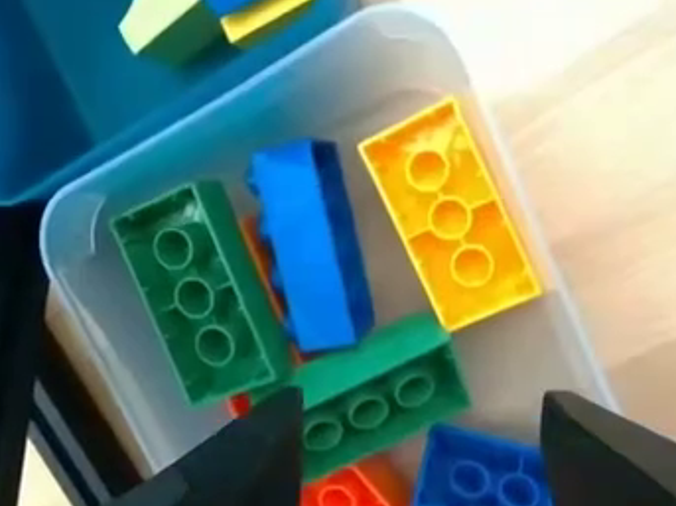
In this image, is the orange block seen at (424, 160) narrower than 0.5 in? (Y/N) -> N
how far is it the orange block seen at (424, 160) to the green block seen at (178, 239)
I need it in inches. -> 3.1 in
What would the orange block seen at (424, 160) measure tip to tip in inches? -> 2.4 in
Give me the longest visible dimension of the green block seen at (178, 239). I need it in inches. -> 2.5 in
